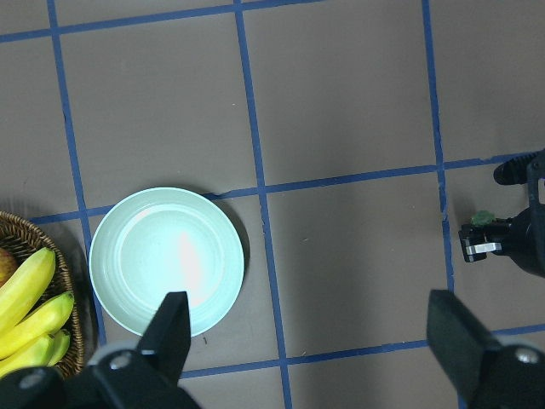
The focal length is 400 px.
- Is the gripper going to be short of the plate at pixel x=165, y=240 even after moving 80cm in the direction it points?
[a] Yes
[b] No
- [b] No
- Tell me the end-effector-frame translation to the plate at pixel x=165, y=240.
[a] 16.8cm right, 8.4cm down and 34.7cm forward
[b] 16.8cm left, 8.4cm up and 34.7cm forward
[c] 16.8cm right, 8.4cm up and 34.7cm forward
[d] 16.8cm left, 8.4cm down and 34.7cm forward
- [d] 16.8cm left, 8.4cm down and 34.7cm forward
